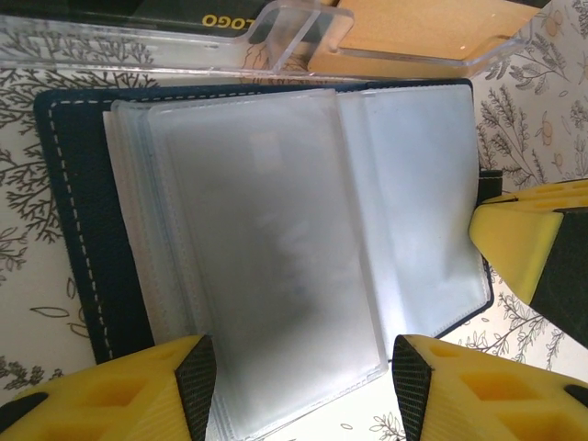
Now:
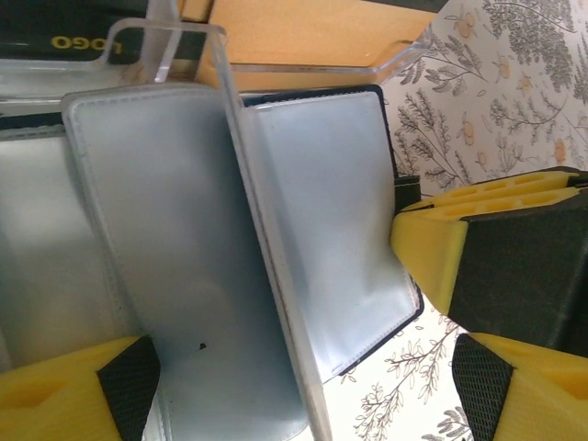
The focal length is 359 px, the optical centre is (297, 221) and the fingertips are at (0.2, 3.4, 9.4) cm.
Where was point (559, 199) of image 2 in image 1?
out of view
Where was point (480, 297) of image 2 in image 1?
[567, 288]
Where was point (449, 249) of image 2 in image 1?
[539, 239]
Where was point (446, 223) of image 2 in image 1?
[538, 214]
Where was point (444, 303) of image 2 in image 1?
[527, 292]
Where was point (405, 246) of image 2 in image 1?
[487, 236]
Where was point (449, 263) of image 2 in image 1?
[537, 252]
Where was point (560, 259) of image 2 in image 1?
out of view
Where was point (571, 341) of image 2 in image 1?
out of view
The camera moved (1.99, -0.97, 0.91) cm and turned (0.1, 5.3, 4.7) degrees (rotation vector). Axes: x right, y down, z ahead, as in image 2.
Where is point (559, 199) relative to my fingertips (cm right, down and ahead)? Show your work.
Same point in image 1: out of view, so can't triangulate
Depth by eye ≈ 10.8 cm
Right of the camera = (x − centre x) × depth ÷ focal length = (559 − 297) × 10.8 ÷ 359 = 7.9 cm
Down from the camera = (y − centre y) × depth ÷ focal length = (199 − 221) × 10.8 ÷ 359 = -0.7 cm
From the fingertips = (right, down, depth) − fingertips = (7.9, -0.7, 10.8) − (0.2, 3.4, 9.4) = (7.7, -4.1, 1.4) cm
Between the fingers? no
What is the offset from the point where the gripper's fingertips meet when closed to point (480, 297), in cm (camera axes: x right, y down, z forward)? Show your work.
Same point in image 1: (567, 288)
Lens distortion: small
With the camera's turn undone = (567, 288) rotated by (-0.1, -5.3, -4.7) degrees = (523, 265)
Shift in x = 523 − 480 = 43 px
Pixels from centre = 523 − 297 = 226 px
Depth = (focal length × move right − pixels from centre × move ahead) ÷ shift = (359 × 1.99 − 226 × 0.91) ÷ 43 = (714.41 − 205.66) ÷ 43 = 508.75 ÷ 43 = 11.8 cm
Right of the camera = (x − centre x) × depth ÷ focal length = (480 − 297) × 11.8 ÷ 359 = 6.0 cm
Down from the camera = (y − centre y) × depth ÷ focal length = (297 − 221) × 11.8 ÷ 359 = 2.5 cm
From the fingertips = (right, down, depth) − fingertips = (6.0, 2.5, 11.8) − (0.2, 3.4, 9.4) = (5.8, -0.9, 2.4) cm
Between the fingers? no
